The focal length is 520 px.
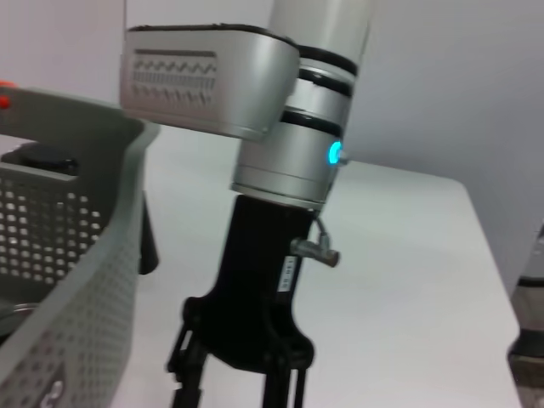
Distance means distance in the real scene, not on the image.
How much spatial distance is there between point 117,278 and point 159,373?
11.8 cm

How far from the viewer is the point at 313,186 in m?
0.236

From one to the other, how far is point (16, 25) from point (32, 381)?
48.2 cm

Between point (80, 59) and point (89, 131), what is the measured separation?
42.4 centimetres

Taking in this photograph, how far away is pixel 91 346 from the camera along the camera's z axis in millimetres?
291

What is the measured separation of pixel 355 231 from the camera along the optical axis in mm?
644

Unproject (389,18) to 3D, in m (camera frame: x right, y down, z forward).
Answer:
(0.184, -0.283, 0.779)

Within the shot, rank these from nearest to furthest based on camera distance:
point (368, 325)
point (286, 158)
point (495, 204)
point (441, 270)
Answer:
point (286, 158), point (368, 325), point (441, 270), point (495, 204)

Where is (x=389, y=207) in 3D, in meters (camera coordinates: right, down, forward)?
(0.171, 0.000, 0.717)

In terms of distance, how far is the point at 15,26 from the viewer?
0.577 m

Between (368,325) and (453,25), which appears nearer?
(368,325)

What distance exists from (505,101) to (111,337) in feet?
2.333

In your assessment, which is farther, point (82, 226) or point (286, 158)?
point (82, 226)

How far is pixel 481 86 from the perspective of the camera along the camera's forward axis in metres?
0.801

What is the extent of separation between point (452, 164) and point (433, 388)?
518mm

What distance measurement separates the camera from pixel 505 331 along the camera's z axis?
506 millimetres

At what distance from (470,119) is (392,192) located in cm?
19.0

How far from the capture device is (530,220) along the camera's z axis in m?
0.888

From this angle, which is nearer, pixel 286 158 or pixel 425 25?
pixel 286 158

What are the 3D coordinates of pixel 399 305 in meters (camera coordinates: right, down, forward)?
(0.133, 0.098, 0.519)

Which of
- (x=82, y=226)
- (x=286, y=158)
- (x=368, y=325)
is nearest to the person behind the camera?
(x=286, y=158)

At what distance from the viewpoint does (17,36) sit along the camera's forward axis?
584 millimetres

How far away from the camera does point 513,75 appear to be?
787 mm
